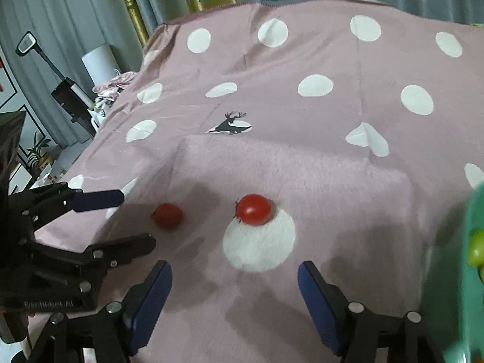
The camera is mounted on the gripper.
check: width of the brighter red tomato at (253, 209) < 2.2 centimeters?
no
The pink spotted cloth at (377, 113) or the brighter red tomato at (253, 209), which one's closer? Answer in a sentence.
Comparing how far the brighter red tomato at (253, 209) and the pink spotted cloth at (377, 113) are from the camera, the nearer is the brighter red tomato.
